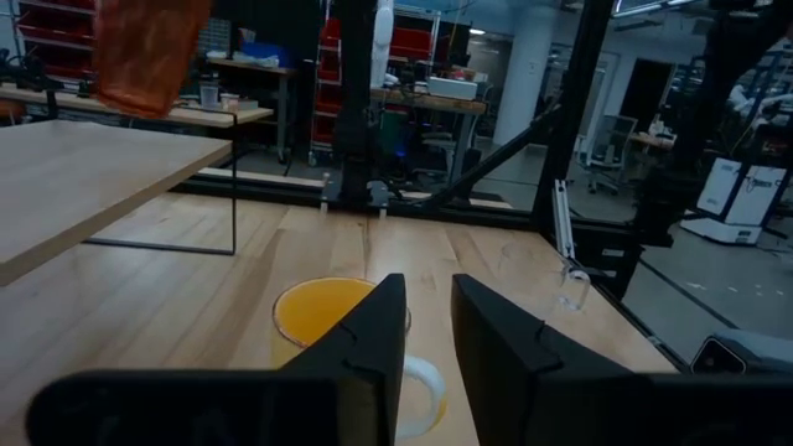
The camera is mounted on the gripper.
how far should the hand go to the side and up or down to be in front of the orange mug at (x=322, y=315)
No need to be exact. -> Left: 66 millimeters, down: 102 millimeters
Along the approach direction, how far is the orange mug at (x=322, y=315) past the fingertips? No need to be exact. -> 153 millimeters
